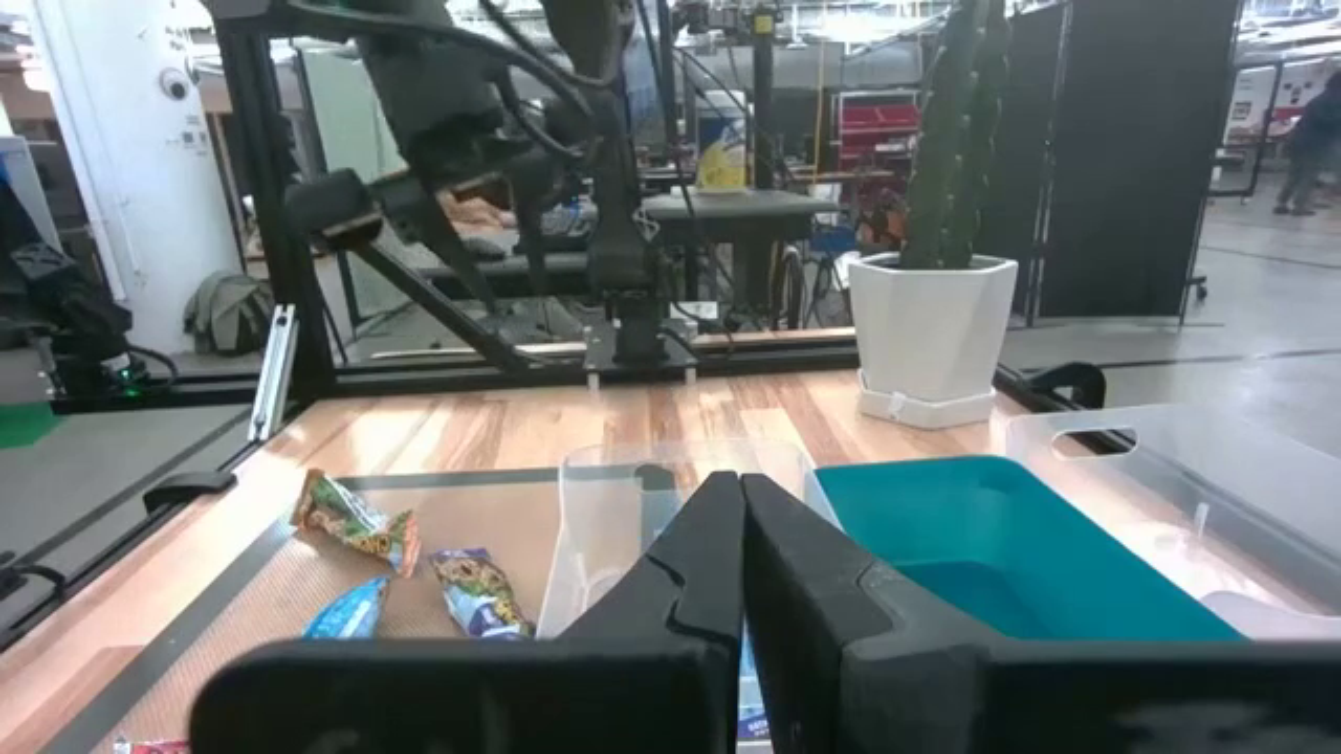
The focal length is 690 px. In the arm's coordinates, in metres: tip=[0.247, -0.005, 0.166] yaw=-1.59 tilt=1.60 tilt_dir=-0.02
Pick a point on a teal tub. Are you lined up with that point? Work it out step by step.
Teal tub: at (960, 520)
Spot straight below the gripper: below the picture
Error right in the picture ≈ 0.163 m
Error up in the picture ≈ 0.260 m
Picture right, in the arm's axes = (cos(yaw), sin(yaw)) = (cos(-1.59), sin(-1.59)) = (-0.019, -1.000)
Picture up, in the arm's axes = (-sin(yaw), cos(yaw)) = (1.000, -0.019)
Move = error right × picture right + error up × picture up = 0.163 × (-0.019, -1.000) + 0.260 × (1.000, -0.019) = (0.257, -0.168) m
Target = tip + move = (0.247, -0.005) + (0.257, -0.168) = (0.504, -0.173) m
Length of the move = √(0.257² + (-0.168)²) = 0.307 m
Lined up (within 0.02 m)? 0.307 ≥ 0.02, so no
